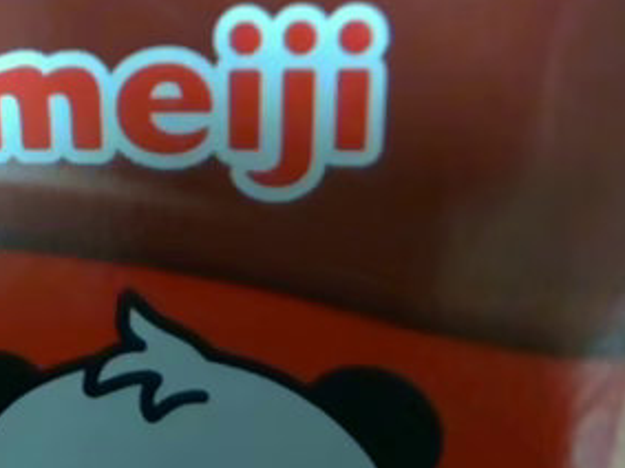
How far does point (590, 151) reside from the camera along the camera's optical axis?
5.2 cm

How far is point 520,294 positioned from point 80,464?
1.41 inches

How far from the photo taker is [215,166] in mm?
50

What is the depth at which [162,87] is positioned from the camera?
49 millimetres

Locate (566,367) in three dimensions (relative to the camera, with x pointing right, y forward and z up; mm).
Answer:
(18, 57, -10)

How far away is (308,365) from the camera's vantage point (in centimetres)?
5.5

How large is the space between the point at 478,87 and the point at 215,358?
0.087 ft

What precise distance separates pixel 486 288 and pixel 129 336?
0.026m

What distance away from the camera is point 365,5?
0.160ft

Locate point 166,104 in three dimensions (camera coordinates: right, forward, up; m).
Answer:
(-0.010, 0.049, 0.009)

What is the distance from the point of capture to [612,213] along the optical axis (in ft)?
0.177

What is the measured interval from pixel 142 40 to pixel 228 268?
0.017m

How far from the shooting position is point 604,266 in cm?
5.5

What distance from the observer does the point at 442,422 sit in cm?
5.7

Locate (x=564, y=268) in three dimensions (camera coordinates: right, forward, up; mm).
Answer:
(17, 55, -3)

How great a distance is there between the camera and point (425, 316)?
0.055 metres
